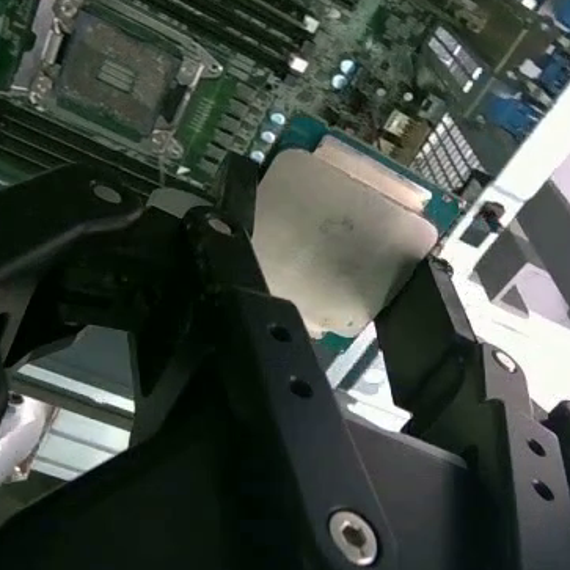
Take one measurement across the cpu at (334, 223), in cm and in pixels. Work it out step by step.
Real size ~ 4.2 cm
Opposite edges: (264, 165), (402, 281)
Apparent size = sqrt((402 - 264)**2 + (281 - 165)**2) = 180 px
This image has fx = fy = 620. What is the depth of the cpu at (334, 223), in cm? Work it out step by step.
Distance from the camera = focal length * real size / apparent size = 620 * 4.2 / 180 = 14.5 cm
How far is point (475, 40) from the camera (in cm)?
27.4
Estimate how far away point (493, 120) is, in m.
0.247
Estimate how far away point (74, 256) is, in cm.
9.6
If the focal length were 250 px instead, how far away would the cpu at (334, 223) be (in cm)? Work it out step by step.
Distance from the camera = focal length * real size / apparent size = 250 * 4.2 / 180 = 5.8 cm
